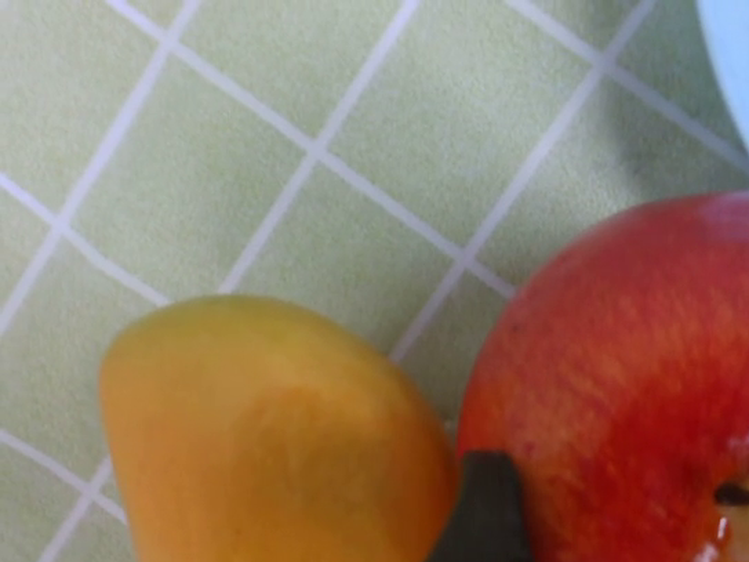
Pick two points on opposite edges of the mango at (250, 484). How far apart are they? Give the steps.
Actual span ≈ 6.1 cm
Endpoints: (127, 514), (445, 437)
Apparent span = √((445 − 127)² + (514 − 437)²) = 327 px
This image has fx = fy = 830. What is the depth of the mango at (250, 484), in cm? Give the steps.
Distance = focal length × actual span / apparent span = 830 × 6.1 / 327 = 15.5 cm
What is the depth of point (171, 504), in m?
0.148
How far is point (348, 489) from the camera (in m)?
0.145
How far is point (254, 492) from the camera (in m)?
0.144
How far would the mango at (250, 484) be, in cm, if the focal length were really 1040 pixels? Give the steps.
Distance = focal length × actual span / apparent span = 1040 × 6.1 / 327 = 19.4 cm
